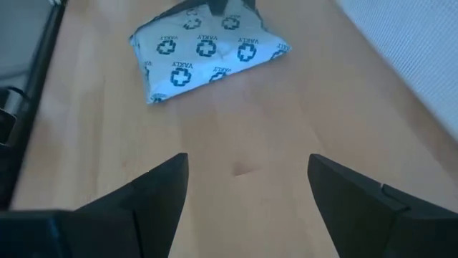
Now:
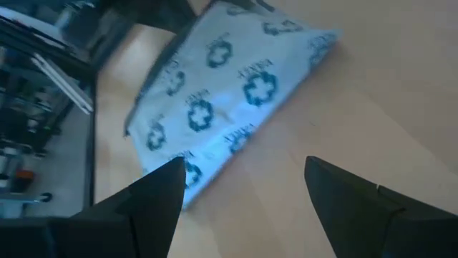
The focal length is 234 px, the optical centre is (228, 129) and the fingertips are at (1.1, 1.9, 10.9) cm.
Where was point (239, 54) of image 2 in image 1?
[242, 29]
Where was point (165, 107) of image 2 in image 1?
[180, 33]
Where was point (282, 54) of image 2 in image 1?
[264, 42]
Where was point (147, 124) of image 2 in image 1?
[161, 38]
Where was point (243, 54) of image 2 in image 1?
[245, 31]
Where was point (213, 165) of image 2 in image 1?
[198, 80]
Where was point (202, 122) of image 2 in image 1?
[206, 52]
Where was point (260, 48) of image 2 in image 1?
[255, 33]
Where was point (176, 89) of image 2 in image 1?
[192, 27]
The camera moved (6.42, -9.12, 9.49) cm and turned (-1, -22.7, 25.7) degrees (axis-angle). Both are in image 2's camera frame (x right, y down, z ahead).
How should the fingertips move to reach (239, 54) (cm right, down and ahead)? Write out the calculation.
Match in image 1: (242, 29)
Lens distortion: small
With the camera's turn undone = (242, 29) rotated by (1, 22.7, -25.7) degrees = (287, 0)
Parallax in y = 0 − 54 = -54 px
Pixels from centre = 0 − 129 = -129 px
Depth = (focal length × move down − pixels from centre × move ahead) ÷ parallax = (234 × (-9.12) − (-129) × 9.49) ÷ (-54) = (-2134.08 − (-1224.21)) ÷ (-54) = -909.87 ÷ (-54) = 16.8 cm
Right of the camera = (x − centre x) × depth ÷ focal length = (239 − 228) × 16.8 ÷ 234 = 0.8 cm
Down from the camera = (y − centre y) × depth ÷ focal length = (54 − 129) × 16.8 ÷ 234 = -5.4 cm
From the fingertips = (right, down, depth) − fingertips = (0.8, -5.4, 16.8) − (1.1, 1.9, 10.9) = (-0.3, -7.3, 5.9) cm
Between the fingers? no
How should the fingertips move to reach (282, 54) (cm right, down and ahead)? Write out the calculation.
Match in image 1: (264, 42)
Lens distortion: small
With the camera's turn undone = (264, 42) rotated by (1, 22.7, -25.7) degrees = (317, -3)
Parallax in y = -3 − 54 = -57 px
Pixels from centre = -3 − 129 = -132 px
Depth = (focal length × move down − pixels from centre × move ahead) ÷ parallax = (234 × (-9.12) − (-132) × 9.49) ÷ (-57) = (-2134.08 − (-1252.68)) ÷ (-57) = -881.4 ÷ (-57) = 15.5 cm
Right of the camera = (x − centre x) × depth ÷ focal length = (282 − 228) × 15.5 ÷ 234 = 3.6 cm
Down from the camera = (y − centre y) × depth ÷ focal length = (54 − 129) × 15.5 ÷ 234 = -5.0 cm
From the fingertips = (right, down, depth) − fingertips = (3.6, -5.0, 15.5) − (1.1, 1.9, 10.9) = (2.5, -6.9, 4.6) cm
Between the fingers? no
